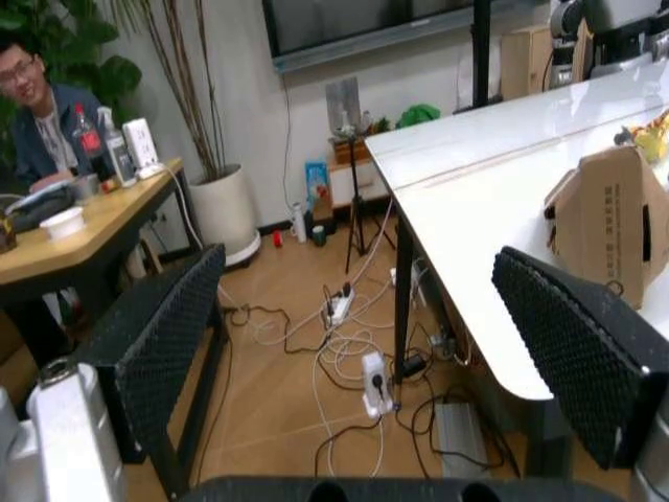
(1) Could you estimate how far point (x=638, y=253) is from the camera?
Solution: Around 10.3 inches
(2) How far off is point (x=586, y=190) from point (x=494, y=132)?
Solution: Around 19.5 inches
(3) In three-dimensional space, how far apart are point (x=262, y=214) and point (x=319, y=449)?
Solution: Around 69.5 inches
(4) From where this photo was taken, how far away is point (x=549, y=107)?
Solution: Around 30.9 inches
